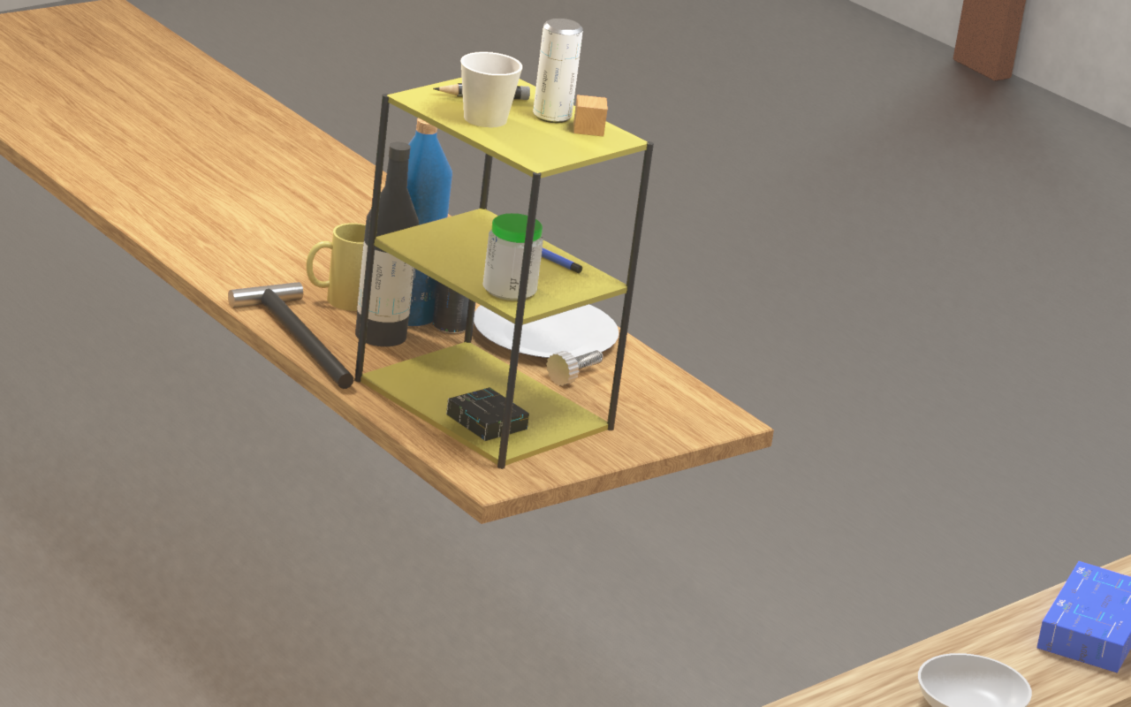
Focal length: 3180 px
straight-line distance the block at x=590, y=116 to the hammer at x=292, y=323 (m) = 0.61
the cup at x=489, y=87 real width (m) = 0.07
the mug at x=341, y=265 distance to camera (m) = 4.69
